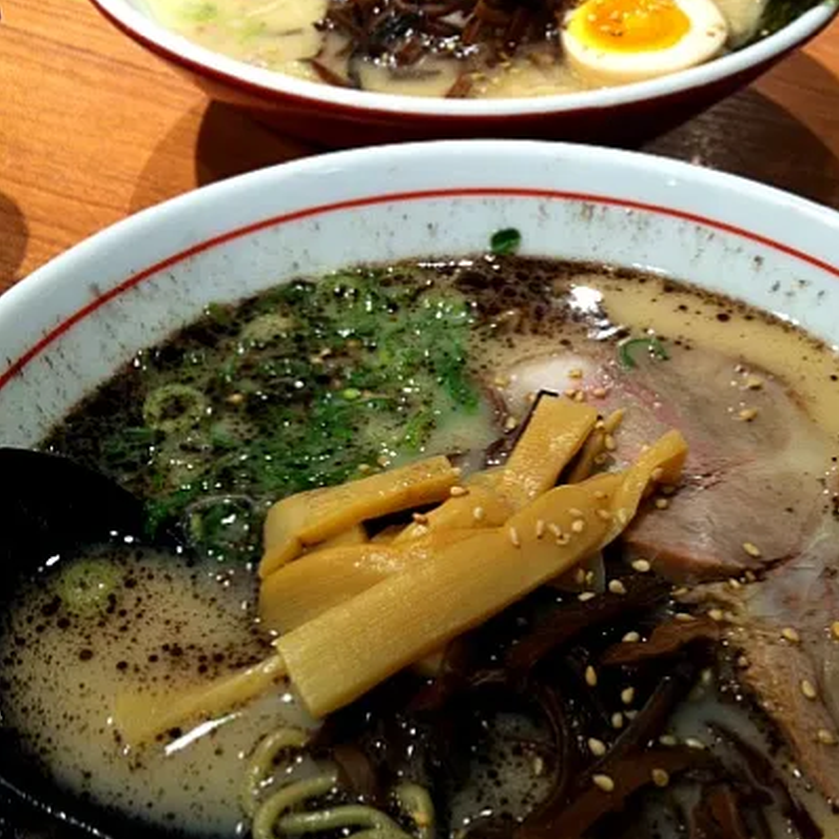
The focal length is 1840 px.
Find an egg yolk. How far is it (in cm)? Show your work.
Location: (629, 22)
Edges: (570, 22), (690, 22)
Size in the image = 690 - 570 = 120 px
Actual size ~ 3.4 cm
Depth = focal length * actual size / size in the image = 1840 * 3.4 / 120 = 52.1 cm
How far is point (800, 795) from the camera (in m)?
0.374
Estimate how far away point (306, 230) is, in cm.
44.0
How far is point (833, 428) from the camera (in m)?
0.424
